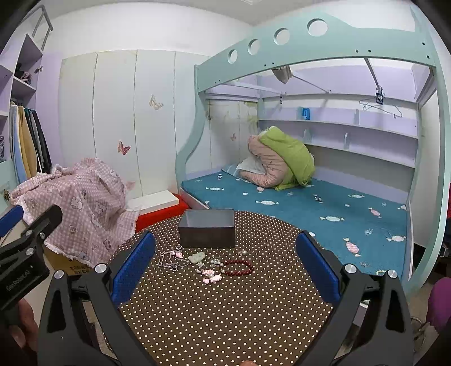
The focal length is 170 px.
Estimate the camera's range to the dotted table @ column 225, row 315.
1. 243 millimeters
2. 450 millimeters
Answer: 1
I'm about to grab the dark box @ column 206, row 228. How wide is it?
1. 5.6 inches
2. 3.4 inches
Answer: 1
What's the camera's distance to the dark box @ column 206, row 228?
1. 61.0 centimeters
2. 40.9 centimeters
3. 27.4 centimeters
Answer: 2
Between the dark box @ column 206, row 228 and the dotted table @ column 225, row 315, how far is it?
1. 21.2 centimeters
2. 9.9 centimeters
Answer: 1
